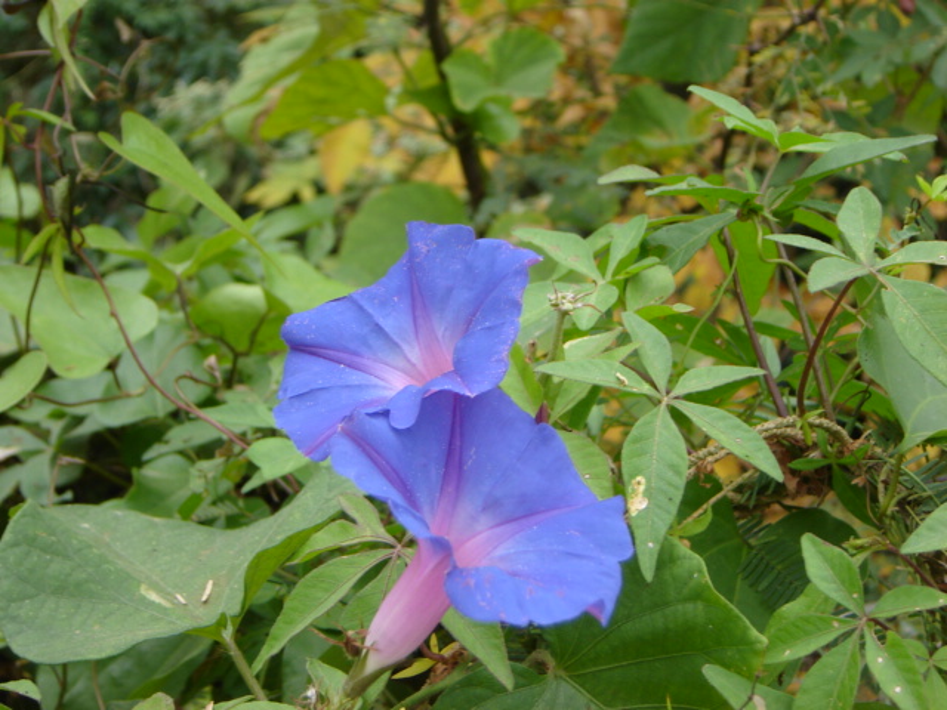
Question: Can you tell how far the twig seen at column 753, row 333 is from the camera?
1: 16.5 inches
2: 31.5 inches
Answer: 1

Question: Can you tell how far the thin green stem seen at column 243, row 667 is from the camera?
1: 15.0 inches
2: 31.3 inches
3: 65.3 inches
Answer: 1

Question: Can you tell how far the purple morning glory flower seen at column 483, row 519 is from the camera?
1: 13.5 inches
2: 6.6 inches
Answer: 1

